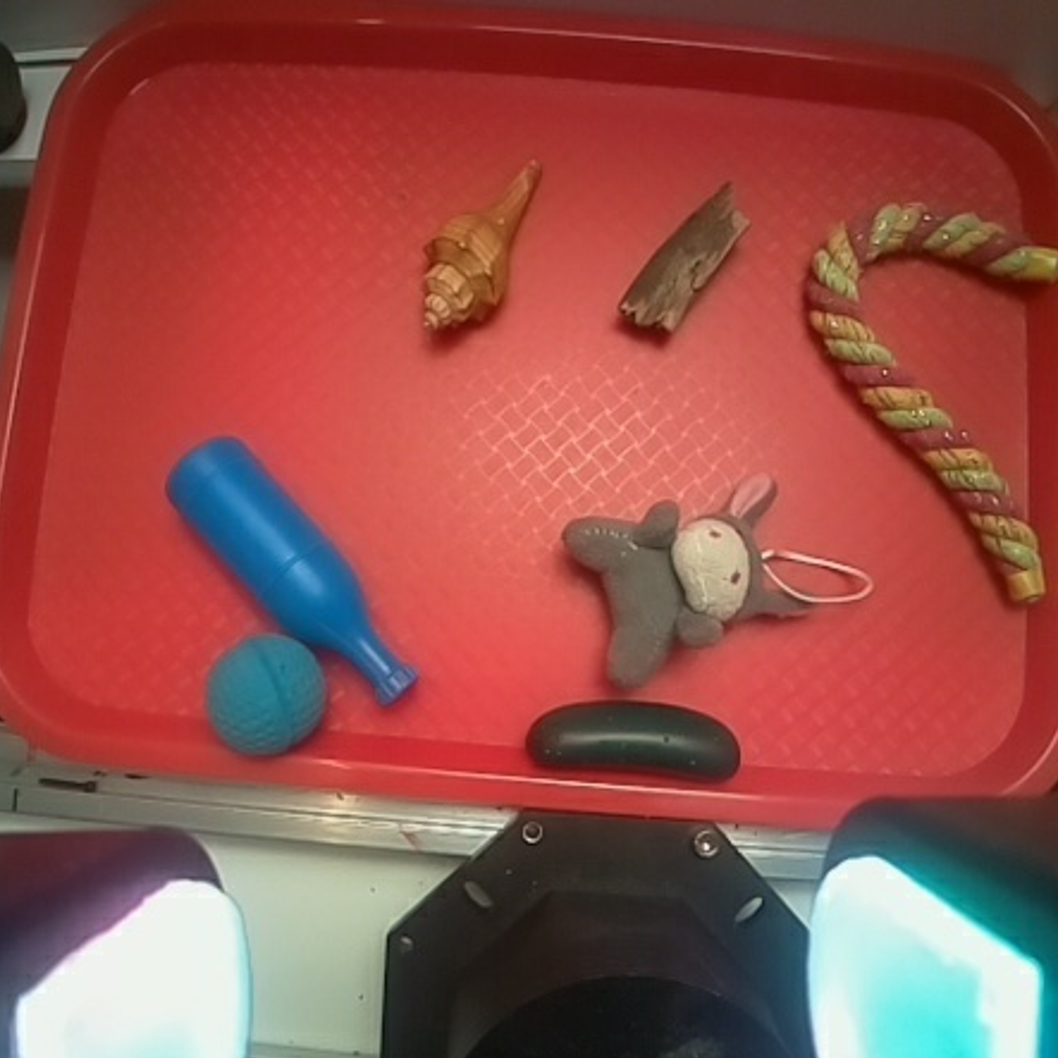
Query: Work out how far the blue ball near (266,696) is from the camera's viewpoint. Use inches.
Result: 10.3
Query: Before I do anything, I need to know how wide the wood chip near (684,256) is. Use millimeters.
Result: 22
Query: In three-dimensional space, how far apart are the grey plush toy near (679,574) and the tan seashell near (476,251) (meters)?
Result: 0.135
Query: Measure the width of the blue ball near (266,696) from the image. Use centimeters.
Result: 4.1
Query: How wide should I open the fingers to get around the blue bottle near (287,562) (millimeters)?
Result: 32
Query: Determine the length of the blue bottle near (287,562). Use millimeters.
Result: 112
